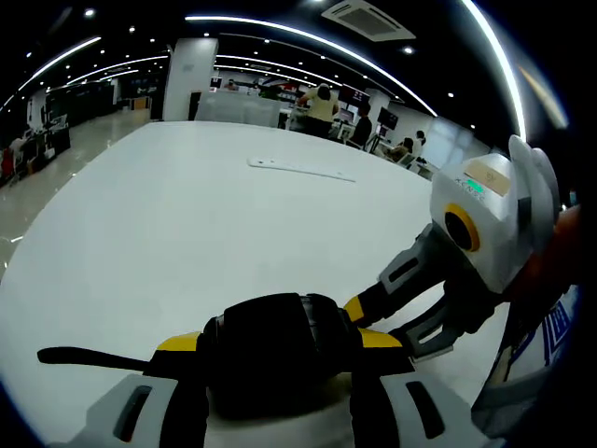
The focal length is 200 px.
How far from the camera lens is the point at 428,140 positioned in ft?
15.09

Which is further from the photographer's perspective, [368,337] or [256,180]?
[256,180]

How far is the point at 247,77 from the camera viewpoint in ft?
15.30

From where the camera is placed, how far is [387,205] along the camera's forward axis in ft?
1.35

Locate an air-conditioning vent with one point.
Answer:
[366, 19]

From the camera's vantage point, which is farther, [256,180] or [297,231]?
[256,180]

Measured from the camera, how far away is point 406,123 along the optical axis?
5.12 m

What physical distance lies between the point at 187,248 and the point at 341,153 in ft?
2.21

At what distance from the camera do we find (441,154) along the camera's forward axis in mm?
4280

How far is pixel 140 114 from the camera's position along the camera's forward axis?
287.0 cm

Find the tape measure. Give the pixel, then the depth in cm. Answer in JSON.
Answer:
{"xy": [281, 374], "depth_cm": 6.7}

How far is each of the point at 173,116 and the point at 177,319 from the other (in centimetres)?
542.7

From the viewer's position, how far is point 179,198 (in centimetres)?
26.0

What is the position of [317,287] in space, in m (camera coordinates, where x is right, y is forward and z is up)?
(0.029, 0.200, -0.053)

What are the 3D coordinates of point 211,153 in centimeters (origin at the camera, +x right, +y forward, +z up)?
(-18.5, 41.5, 19.8)

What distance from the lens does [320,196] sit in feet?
1.17

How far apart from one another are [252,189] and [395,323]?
28.9 cm

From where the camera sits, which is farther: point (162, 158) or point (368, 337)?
point (162, 158)

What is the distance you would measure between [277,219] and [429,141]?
6.92 metres
